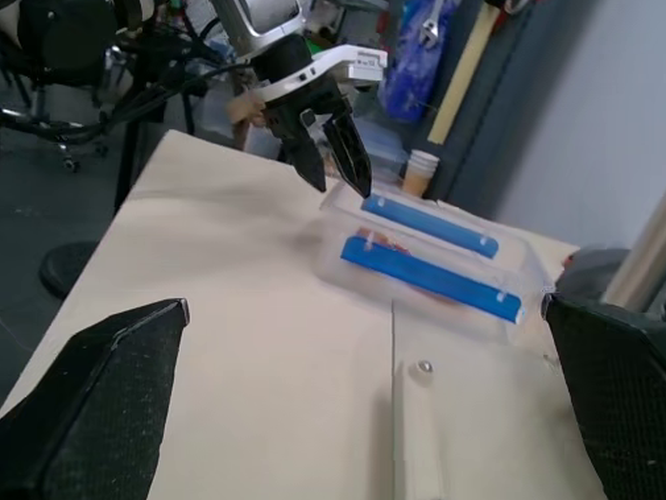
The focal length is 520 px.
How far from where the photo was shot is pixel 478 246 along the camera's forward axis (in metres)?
0.514

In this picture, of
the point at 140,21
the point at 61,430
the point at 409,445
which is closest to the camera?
the point at 61,430

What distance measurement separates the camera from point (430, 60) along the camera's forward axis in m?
1.273

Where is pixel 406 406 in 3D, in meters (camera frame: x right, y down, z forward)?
(0.039, 0.083, 0.270)

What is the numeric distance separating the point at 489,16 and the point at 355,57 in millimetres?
810

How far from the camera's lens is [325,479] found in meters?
0.255

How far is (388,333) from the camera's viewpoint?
1.356ft

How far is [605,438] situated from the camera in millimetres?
79

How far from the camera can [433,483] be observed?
229mm

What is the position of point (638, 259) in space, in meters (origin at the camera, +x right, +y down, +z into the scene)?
(0.208, 0.006, 0.345)

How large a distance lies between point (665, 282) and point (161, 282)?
350mm

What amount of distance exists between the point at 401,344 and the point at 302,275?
0.113m

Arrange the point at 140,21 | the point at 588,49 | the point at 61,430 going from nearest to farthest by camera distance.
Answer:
the point at 61,430, the point at 140,21, the point at 588,49

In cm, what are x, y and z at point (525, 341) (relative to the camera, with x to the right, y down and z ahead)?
(17.5, 8.3, 46.4)

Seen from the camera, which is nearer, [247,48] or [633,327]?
[633,327]

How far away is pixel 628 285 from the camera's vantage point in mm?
348

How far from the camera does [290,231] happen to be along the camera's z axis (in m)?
0.539

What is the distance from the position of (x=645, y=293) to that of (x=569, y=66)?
0.895 m

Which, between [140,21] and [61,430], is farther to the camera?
[140,21]

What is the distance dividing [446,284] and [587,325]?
32.1 centimetres

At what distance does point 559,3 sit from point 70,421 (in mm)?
1210

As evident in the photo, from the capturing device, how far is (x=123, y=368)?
0.074 metres

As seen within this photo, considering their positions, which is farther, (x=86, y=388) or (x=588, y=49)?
(x=588, y=49)
